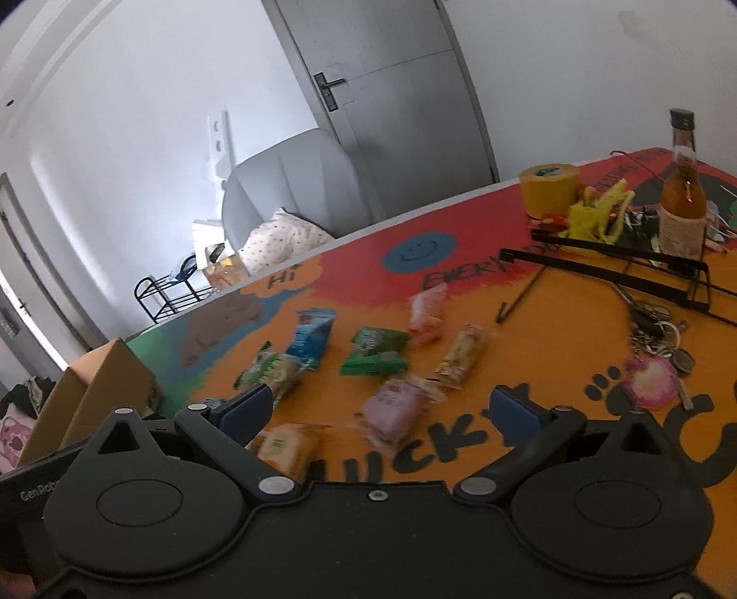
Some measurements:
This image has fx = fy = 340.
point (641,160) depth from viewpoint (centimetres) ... 42
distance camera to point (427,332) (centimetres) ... 29
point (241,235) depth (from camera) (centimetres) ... 103
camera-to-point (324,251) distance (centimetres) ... 55
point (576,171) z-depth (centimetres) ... 35
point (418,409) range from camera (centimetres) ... 23
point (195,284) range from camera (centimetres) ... 198
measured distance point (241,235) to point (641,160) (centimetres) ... 108
